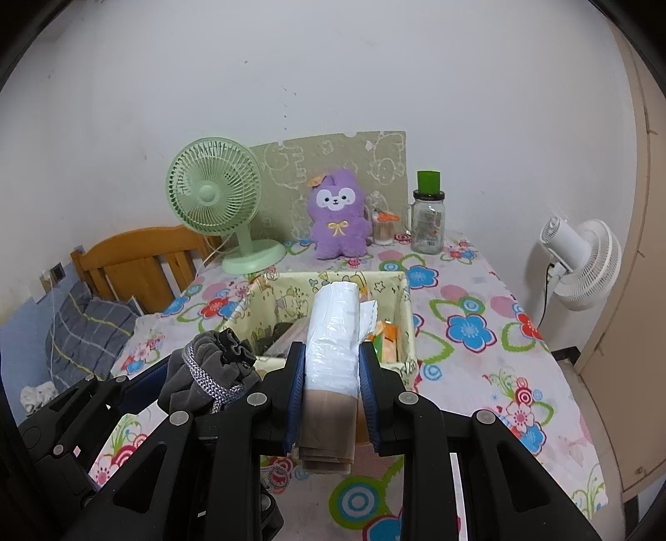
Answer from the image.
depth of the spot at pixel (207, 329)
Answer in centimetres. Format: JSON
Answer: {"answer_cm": 41.3}
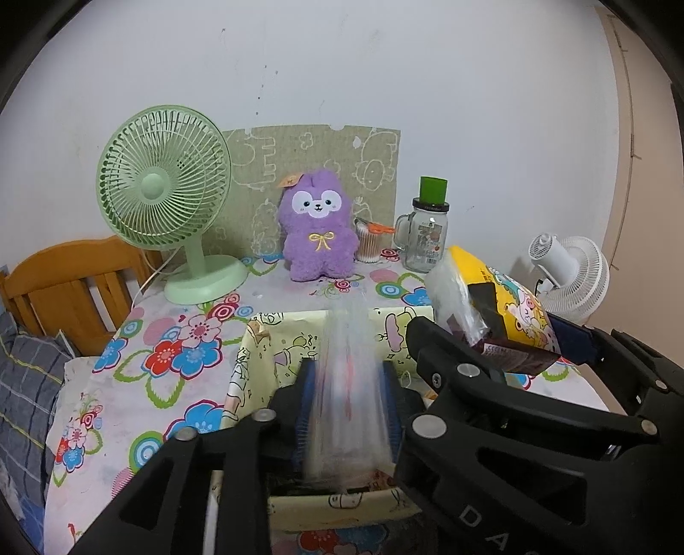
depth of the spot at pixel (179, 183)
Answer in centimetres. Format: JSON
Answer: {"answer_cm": 26.7}
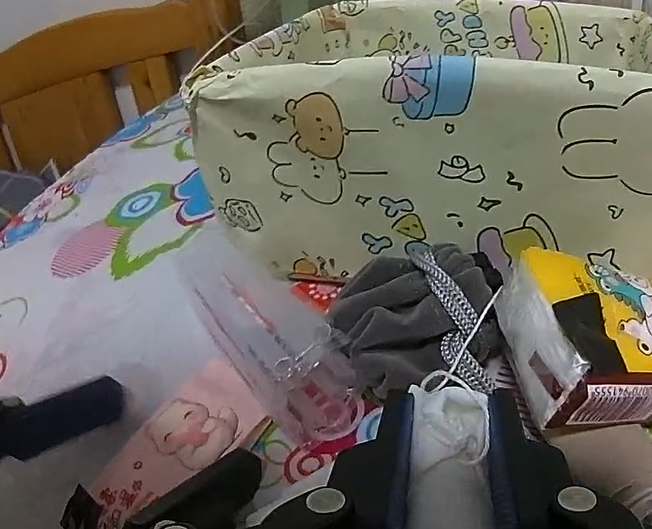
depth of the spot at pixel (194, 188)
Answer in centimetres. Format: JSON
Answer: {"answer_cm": 33.0}
